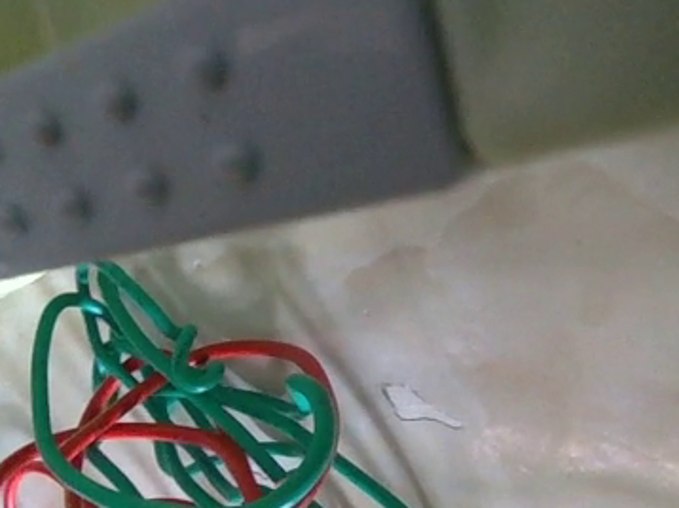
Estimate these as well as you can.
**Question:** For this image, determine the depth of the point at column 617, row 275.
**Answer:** 109 millimeters

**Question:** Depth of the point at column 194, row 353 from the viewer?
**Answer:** 157 millimeters

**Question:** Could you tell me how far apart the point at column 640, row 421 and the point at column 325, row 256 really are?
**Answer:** 63 millimeters

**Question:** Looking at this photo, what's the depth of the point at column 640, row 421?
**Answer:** 112 millimeters

